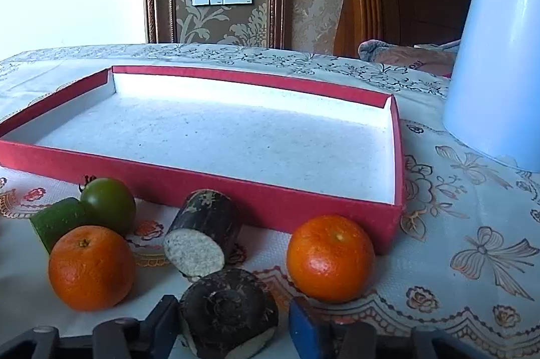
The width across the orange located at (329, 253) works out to 1.6 inches.
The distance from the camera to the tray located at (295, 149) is 11.5 inches.
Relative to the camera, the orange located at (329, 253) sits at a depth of 6.3 inches.
